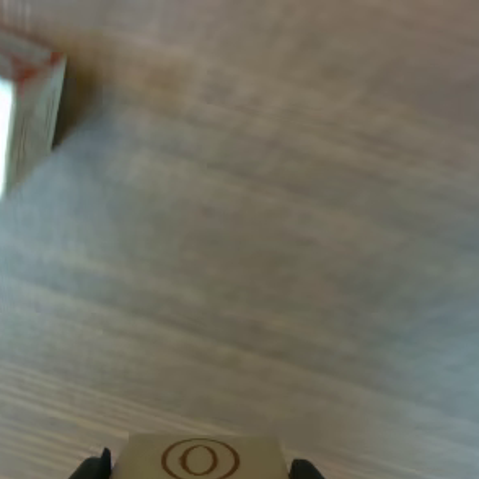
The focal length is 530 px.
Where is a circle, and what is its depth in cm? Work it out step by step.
Location: (201, 458)
Edge pixels: (162, 461), (238, 461)
Size in the image = 238 - 162 = 76 px
Actual size ≈ 1.3 cm
Distance from the camera = focal length × actual size / size in the image = 530 × 1.3 / 76 = 9.1 cm
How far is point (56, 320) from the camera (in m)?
0.203
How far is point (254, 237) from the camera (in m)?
0.165
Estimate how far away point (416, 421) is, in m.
0.198
